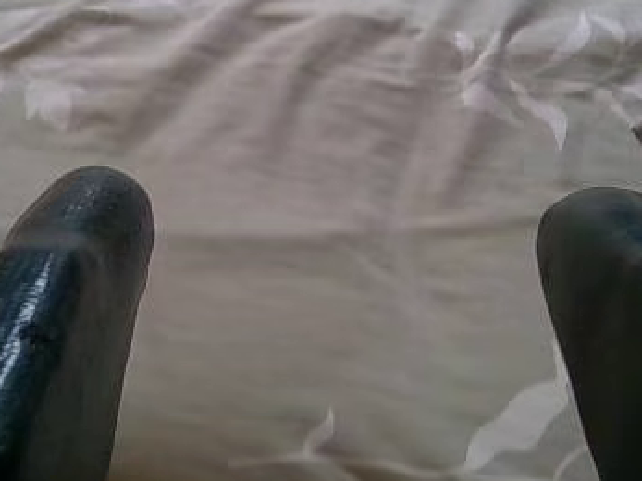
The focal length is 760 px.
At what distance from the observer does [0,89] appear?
40.8 centimetres

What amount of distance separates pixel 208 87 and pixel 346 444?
206 millimetres

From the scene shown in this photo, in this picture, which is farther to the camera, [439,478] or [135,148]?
[135,148]

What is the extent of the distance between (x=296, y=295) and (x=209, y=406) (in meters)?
0.064

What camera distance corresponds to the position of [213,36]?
42.6cm

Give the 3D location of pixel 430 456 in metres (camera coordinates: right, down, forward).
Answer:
(0.045, 0.090, 0.317)

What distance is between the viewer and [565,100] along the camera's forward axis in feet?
1.317

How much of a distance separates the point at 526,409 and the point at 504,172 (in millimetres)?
121

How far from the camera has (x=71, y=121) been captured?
39.8 centimetres

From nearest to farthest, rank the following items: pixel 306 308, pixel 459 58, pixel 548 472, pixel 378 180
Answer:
pixel 548 472
pixel 306 308
pixel 378 180
pixel 459 58

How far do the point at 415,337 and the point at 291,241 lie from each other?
0.075 m

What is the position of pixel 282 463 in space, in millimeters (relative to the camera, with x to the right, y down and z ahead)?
(-17, 94, 319)

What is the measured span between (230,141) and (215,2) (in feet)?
0.346

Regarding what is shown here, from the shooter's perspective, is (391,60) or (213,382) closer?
(213,382)

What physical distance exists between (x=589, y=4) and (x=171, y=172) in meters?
0.266

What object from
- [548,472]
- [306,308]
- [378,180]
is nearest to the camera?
[548,472]

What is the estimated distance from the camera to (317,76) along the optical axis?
41.1 centimetres

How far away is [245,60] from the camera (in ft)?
1.368

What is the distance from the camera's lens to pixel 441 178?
38.0 cm

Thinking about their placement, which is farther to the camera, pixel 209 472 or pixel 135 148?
pixel 135 148

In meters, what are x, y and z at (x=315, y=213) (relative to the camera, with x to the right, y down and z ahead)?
(-0.004, -0.014, 0.371)

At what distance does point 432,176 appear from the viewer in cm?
38.0

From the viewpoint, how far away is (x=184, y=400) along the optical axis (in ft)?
1.079
